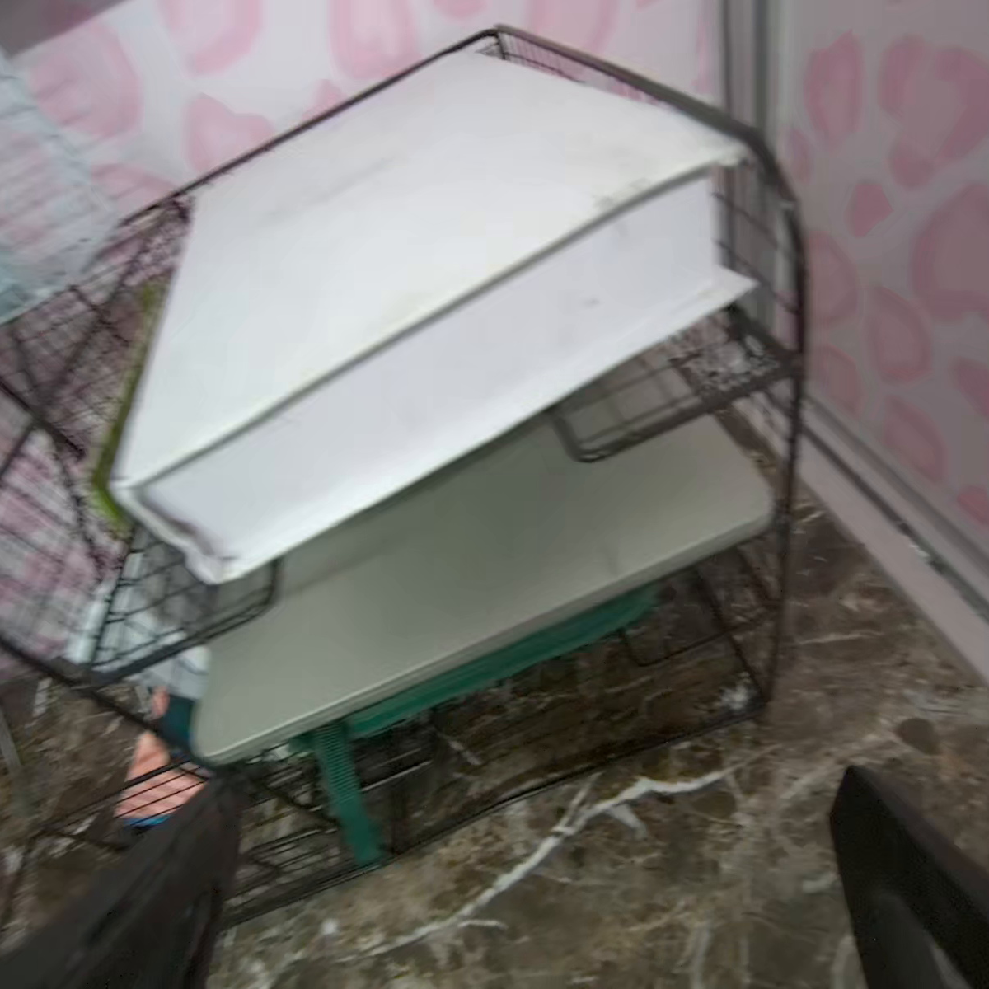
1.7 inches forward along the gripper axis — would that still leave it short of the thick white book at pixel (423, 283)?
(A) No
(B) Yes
B
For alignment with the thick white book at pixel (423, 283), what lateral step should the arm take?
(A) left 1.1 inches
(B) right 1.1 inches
A
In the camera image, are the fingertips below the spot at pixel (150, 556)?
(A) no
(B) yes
B
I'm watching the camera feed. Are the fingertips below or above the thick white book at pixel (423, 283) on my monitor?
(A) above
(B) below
B
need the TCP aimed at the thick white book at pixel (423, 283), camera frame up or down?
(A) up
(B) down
A
